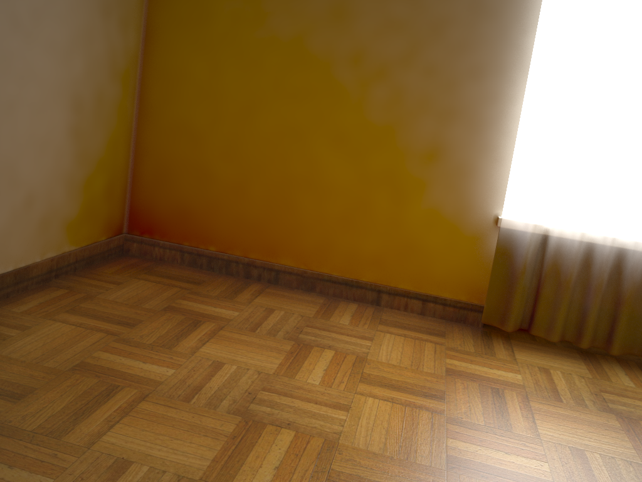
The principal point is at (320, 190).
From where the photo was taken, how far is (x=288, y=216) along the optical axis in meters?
2.47

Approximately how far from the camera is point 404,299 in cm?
239

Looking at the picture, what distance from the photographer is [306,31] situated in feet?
7.74

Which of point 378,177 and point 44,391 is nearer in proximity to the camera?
point 44,391

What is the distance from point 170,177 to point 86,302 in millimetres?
741

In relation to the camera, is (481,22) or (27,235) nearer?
(27,235)

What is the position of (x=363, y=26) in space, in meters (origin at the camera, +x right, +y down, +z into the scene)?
(0.18, -0.68, 2.31)

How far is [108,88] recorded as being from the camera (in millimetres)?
2341

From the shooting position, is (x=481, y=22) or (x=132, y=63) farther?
(x=132, y=63)

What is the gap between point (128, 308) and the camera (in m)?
2.02

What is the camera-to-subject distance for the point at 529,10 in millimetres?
2161

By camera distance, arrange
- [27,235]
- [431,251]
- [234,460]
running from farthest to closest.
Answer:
[431,251] → [27,235] → [234,460]

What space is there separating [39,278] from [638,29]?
7.93 feet

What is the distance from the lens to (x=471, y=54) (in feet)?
7.30

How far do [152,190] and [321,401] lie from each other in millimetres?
1434

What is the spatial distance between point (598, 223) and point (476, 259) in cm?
48

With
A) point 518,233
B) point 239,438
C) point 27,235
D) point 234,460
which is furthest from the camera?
point 518,233

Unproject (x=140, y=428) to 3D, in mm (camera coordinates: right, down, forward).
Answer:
(-432, 567, 1321)

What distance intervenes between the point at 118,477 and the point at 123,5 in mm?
1876

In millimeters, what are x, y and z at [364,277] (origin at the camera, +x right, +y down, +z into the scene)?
(191, 376, 2425)

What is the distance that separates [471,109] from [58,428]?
179 cm

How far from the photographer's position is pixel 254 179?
8.15ft

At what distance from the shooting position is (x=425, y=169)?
2315 mm
